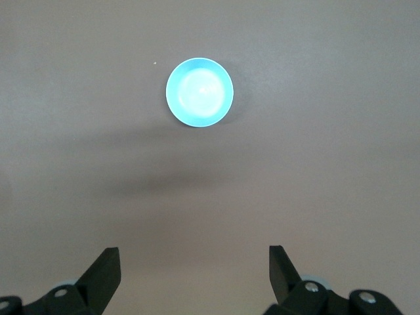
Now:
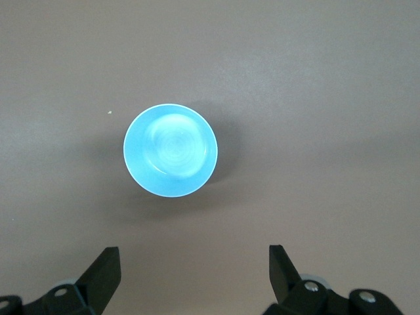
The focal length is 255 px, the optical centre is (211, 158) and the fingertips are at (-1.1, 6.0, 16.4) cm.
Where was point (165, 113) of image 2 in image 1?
[198, 66]
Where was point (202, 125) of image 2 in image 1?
[223, 78]
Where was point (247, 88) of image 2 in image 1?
[258, 54]
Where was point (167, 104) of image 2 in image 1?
[201, 58]
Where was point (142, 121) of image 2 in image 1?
[181, 70]
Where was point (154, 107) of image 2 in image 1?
[191, 60]
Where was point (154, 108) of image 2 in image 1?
[191, 60]
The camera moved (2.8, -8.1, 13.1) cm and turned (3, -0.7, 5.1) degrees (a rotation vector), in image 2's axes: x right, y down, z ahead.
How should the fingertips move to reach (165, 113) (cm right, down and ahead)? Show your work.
In image 1: (198, 66)
Lens distortion: small
Corrected for the turn = (198, 66) rotated by (-3, 0.7, -5.1) degrees = (194, 82)
Disparity in y = 82 - 113 = -31 px
Pixels from centre = 82 - 158 = -76 px
Depth = (focal length * move down - pixels from centre * move ahead) / disparity = (255 * (-8.1) - (-76) * 13.1) / (-31) = (-2065.5 - (-995.6)) / (-31) = -1069.9 / (-31) = 34.5 cm
Right of the camera = (x - centre x) * depth / focal length = (165 - 211) * 34.5 / 255 = -6.2 cm
Down from the camera = (y - centre y) * depth / focal length = (113 - 158) * 34.5 / 255 = -6.1 cm
Offset = (right, down, depth) - fingertips = (-6.2, -6.1, 34.5) - (-1.1, 6.0, 16.4) = (-5.1, -12.1, 18.1) cm
Between the fingers? no
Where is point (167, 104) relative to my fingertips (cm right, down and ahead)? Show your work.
In image 1: (201, 58)
Lens distortion: small
Corrected for the turn = (201, 58) rotated by (-3, 0.7, -5.1) degrees = (196, 74)
Disparity in y = 74 - 104 = -30 px
Pixels from centre = 74 - 158 = -84 px
Depth = (focal length * move down - pixels from centre * move ahead) / disparity = (255 * (-8.1) - (-84) * 13.1) / (-30) = (-2065.5 - (-1100.4)) / (-30) = -965.1 / (-30) = 32.2 cm
Right of the camera = (x - centre x) * depth / focal length = (167 - 211) * 32.2 / 255 = -5.6 cm
Down from the camera = (y - centre y) * depth / focal length = (104 - 158) * 32.2 / 255 = -6.8 cm
Offset = (right, down, depth) - fingertips = (-5.6, -6.8, 32.2) - (-1.1, 6.0, 16.4) = (-4.5, -12.8, 15.8) cm
Between the fingers? no
